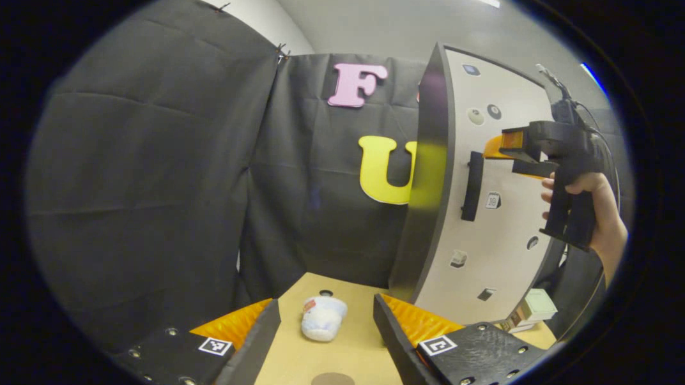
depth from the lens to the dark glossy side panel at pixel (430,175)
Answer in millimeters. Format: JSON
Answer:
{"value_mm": 508}
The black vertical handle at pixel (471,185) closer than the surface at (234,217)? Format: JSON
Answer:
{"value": true}
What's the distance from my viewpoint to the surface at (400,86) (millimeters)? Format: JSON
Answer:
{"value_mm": 993}
